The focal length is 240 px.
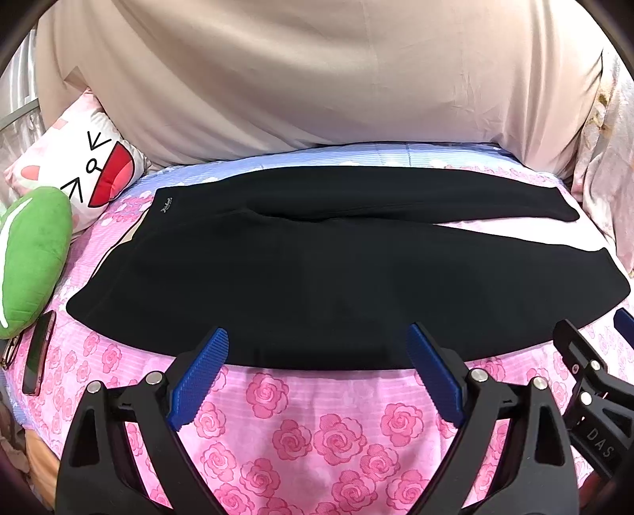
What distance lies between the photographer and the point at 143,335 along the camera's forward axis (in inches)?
8.63

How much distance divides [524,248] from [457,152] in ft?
1.136

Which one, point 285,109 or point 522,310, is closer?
point 522,310

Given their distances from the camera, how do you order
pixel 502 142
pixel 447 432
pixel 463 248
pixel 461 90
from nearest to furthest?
pixel 447 432, pixel 463 248, pixel 461 90, pixel 502 142

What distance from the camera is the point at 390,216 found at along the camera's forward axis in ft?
1.032

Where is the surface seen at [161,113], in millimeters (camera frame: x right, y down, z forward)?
(-372, -351, 426)

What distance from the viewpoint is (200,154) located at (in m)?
0.550

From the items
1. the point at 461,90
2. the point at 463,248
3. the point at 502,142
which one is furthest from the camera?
the point at 502,142

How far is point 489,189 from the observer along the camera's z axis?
0.352 metres

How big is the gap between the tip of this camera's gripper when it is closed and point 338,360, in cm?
8.5

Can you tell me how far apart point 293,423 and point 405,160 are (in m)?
0.517

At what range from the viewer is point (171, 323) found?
0.230 m

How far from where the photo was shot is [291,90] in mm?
385

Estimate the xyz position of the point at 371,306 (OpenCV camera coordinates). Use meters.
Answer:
(0.055, 0.046, 0.230)

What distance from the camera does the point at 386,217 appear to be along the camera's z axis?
31.6cm

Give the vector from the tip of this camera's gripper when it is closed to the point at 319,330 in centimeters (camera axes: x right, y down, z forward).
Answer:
(0.4, 3.1, 8.5)

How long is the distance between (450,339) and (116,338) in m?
0.372

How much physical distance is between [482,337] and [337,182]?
0.295m

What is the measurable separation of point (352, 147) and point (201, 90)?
37.1 cm

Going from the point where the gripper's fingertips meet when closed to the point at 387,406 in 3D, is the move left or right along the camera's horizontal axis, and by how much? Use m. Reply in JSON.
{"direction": "right", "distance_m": 0.059}

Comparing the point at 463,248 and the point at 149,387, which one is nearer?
the point at 149,387

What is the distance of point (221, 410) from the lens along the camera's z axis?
171 mm

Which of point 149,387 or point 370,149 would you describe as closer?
point 149,387

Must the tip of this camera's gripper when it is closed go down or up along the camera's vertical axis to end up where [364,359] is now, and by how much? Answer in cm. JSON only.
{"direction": "down", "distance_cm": 5.2}

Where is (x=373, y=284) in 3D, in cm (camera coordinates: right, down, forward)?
(6.0, 2.7, 24.7)

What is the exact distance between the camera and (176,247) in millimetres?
306
